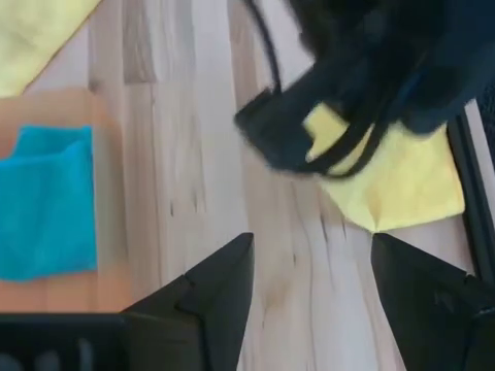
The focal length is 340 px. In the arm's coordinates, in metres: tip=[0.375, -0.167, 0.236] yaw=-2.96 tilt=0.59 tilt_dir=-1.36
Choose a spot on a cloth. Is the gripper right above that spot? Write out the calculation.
Cloth: at (29, 242)
Where the gripper would land: (295, 257)
Gap right in the picture ≈ -0.276 m
Gap up in the picture ≈ 0.011 m
Picture right, in the arm's axes = (cos(yaw), sin(yaw)) = (cos(-2.96), sin(-2.96)) = (-0.984, -0.181)
Picture up, in the arm's axes = (-sin(yaw), cos(yaw)) = (0.181, -0.984)
Move = gap right * picture right + gap up * picture up = -0.276 * (-0.984, -0.181) + 0.011 * (0.181, -0.984) = (0.274, 0.039) m
New position = tip + move = (0.375, -0.167) + (0.274, 0.039) = (0.649, -0.128) m
Length of the move = sqrt(0.274^2 + 0.039^2) = 0.277 m
Lined up (within 0.02 m)? 0.277 >= 0.02, so no
